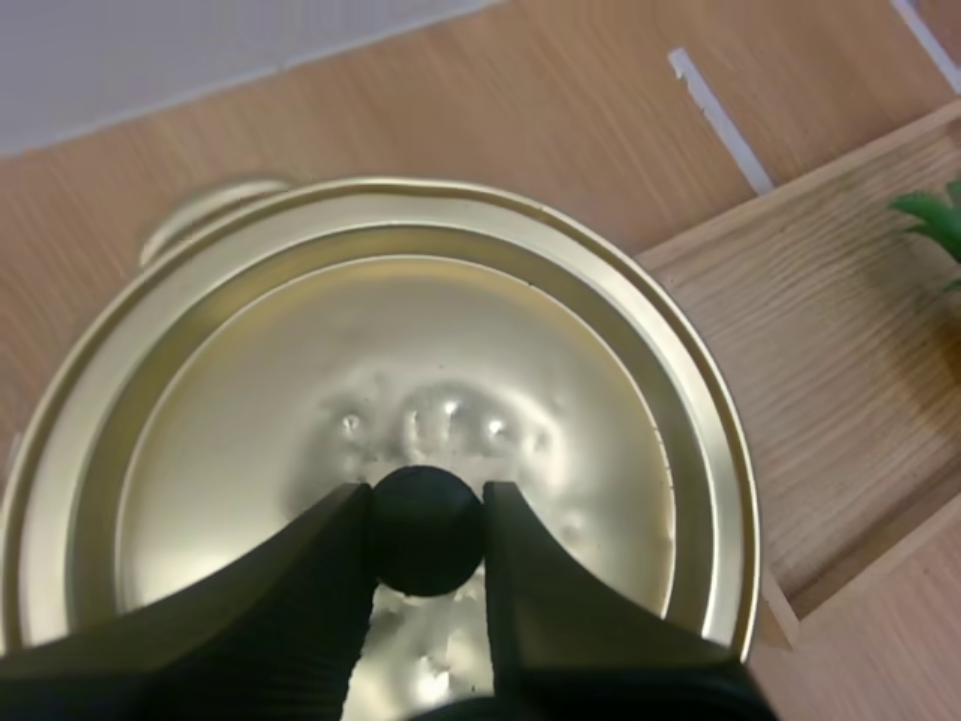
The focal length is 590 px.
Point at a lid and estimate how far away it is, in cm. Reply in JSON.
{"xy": [341, 331], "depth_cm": 14.8}
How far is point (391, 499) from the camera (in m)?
0.120
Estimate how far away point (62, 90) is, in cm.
22.8
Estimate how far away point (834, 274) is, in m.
0.277
